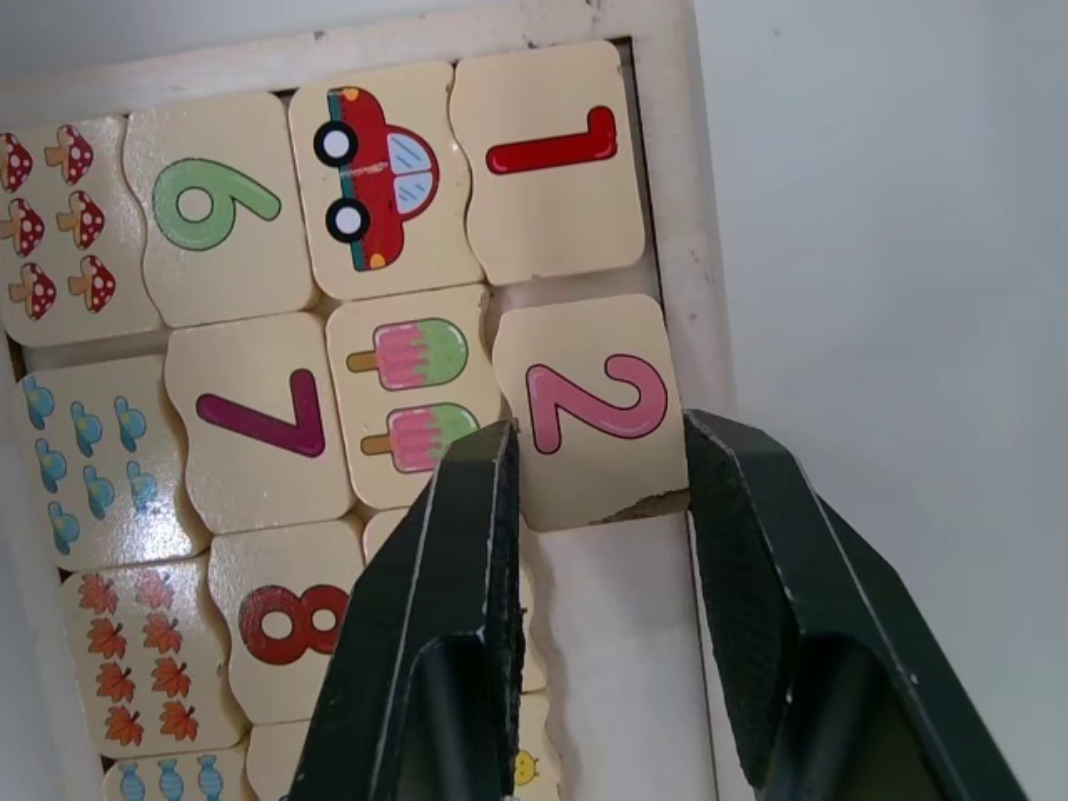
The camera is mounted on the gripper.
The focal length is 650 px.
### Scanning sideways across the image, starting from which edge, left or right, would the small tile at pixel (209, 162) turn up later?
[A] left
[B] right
B

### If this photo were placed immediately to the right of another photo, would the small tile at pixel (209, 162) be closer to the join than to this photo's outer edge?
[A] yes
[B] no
A

